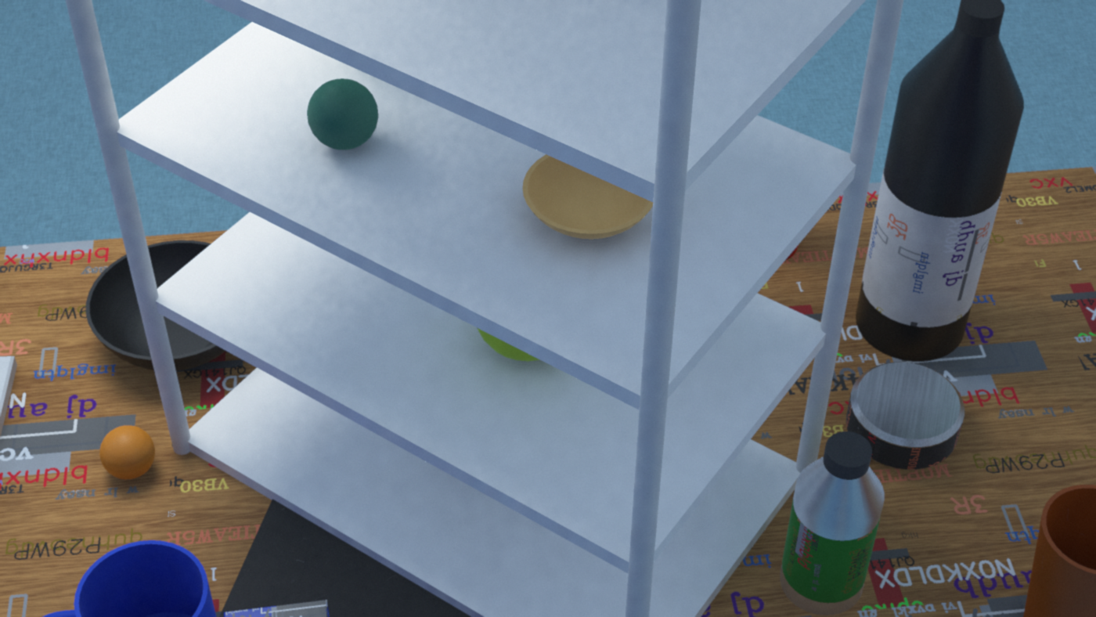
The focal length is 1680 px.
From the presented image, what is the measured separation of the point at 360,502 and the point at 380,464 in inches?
1.46

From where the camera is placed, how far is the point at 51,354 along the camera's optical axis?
1337 mm

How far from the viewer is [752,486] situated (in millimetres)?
1232

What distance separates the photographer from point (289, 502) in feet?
4.01

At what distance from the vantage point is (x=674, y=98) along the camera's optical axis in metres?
0.74

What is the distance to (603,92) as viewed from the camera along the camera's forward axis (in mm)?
835

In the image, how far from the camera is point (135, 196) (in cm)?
108.8

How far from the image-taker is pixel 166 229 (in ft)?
7.85

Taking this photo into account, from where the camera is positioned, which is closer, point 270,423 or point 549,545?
point 549,545

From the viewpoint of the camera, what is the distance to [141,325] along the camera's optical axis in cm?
135.3

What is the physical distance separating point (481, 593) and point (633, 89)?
1.502 feet

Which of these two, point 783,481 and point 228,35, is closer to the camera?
point 783,481

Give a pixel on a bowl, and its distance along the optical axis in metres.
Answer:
[580,201], 0.996 metres

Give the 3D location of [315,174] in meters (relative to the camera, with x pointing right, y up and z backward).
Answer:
(-0.141, 0.081, -1.018)

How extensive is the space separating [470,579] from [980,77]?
1.627ft

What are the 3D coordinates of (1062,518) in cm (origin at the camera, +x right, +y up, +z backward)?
(34.4, -14.0, -112.0)

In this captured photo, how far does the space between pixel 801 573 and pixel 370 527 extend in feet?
1.01
